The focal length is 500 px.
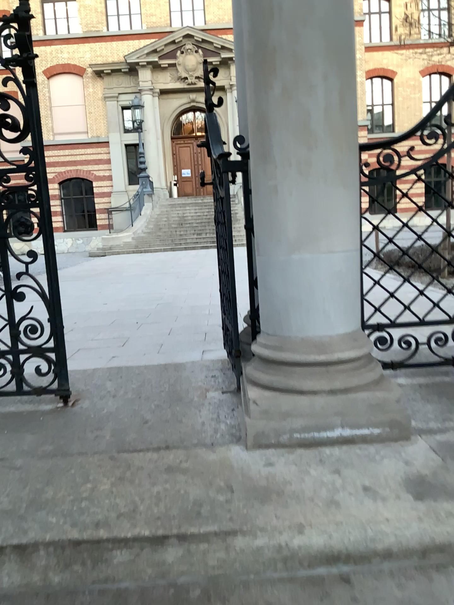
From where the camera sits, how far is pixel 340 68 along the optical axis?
171 cm

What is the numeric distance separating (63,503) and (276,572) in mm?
642

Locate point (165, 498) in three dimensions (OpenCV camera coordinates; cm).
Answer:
(-18, 60, 148)

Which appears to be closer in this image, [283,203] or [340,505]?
[340,505]

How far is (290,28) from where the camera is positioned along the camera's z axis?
1.67m

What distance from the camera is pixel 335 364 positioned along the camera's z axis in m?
1.77

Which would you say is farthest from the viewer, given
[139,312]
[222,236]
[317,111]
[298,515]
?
[139,312]

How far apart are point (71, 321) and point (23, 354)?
2133mm

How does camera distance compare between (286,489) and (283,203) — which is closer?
(286,489)

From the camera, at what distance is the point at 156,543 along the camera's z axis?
1294 mm

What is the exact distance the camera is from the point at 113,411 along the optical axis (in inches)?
86.1

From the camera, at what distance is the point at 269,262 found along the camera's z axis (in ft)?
5.91

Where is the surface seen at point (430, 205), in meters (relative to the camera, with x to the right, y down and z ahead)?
(0.92, -0.40, 2.26)

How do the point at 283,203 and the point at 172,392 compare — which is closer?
the point at 283,203

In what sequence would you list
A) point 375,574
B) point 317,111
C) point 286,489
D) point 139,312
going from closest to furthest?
point 375,574, point 286,489, point 317,111, point 139,312

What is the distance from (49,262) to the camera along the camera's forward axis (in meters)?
2.25

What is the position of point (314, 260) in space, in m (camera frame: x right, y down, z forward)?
(0.31, -0.12, 1.74)

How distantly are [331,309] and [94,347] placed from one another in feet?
7.52

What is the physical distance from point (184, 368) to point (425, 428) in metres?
1.46

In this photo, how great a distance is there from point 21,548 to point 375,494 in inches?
37.5

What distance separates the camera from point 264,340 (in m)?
1.88

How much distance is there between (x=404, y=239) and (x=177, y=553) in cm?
167

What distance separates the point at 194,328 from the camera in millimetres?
3947
